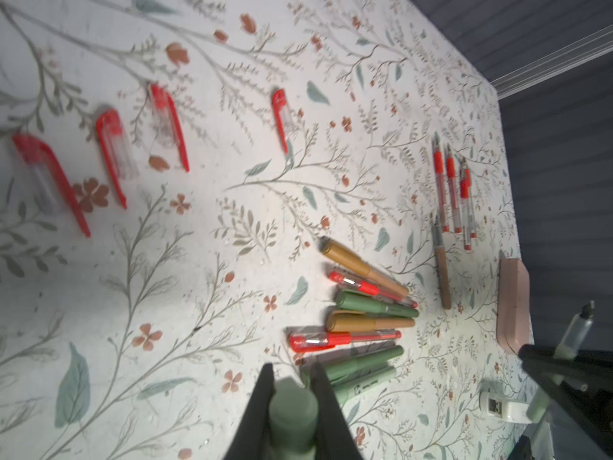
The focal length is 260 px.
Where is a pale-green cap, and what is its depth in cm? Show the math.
Position in the image: (292, 414)
Edge pixels: (268, 417), (317, 421)
Span in the image = √((317 - 268)² + (421 - 417)²) = 49 px
Actual span ≈ 1.2 cm
Depth = focal length · actual span / span in the image = 260 · 1.2 / 49 = 6.4 cm
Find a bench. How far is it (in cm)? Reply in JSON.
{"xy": [161, 278], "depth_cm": 15.4}
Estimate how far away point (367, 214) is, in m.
0.281
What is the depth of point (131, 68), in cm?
15.7
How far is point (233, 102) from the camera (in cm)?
19.7
